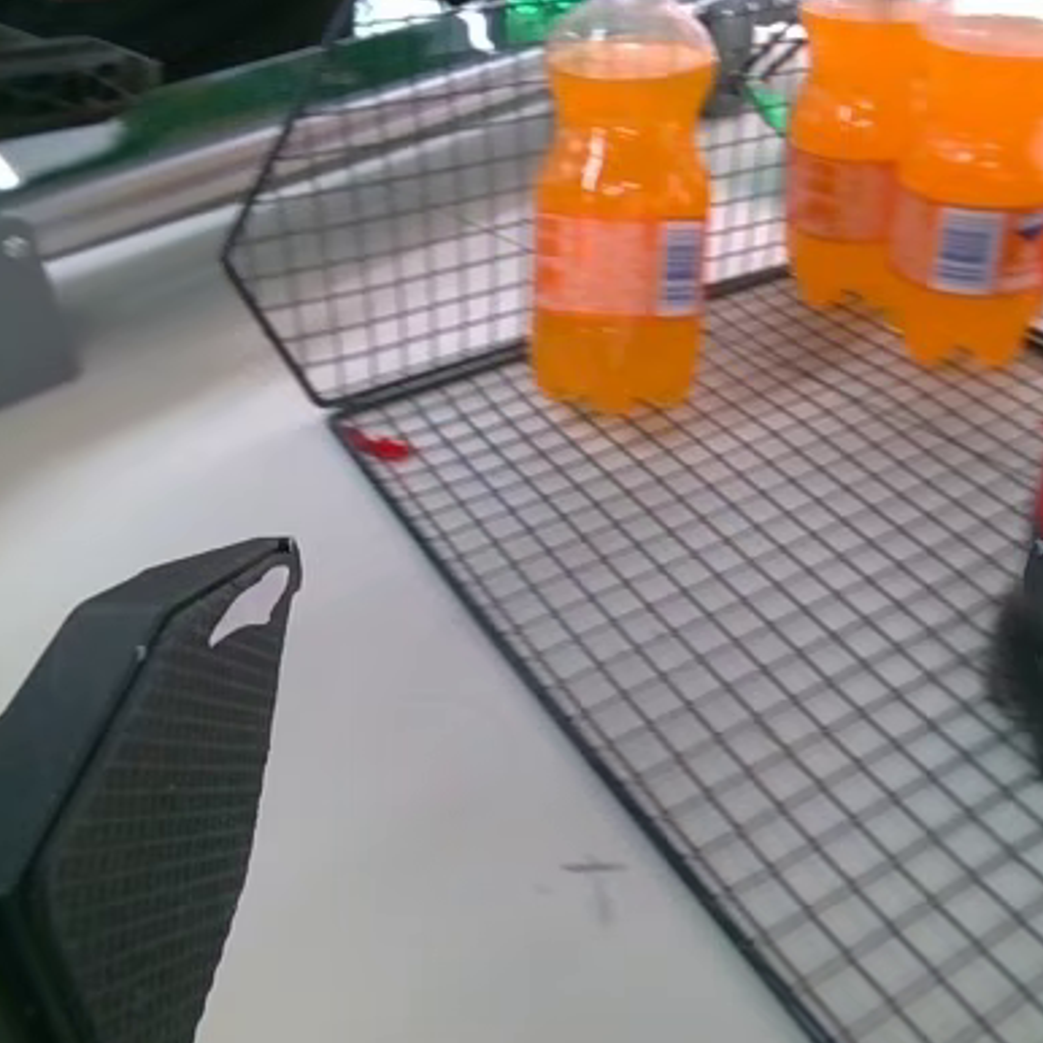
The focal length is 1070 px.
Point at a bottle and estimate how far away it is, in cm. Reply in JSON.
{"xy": [620, 198], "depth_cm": 34.1}
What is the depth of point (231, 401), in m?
0.411
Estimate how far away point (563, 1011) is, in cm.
21.9
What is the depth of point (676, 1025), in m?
0.216
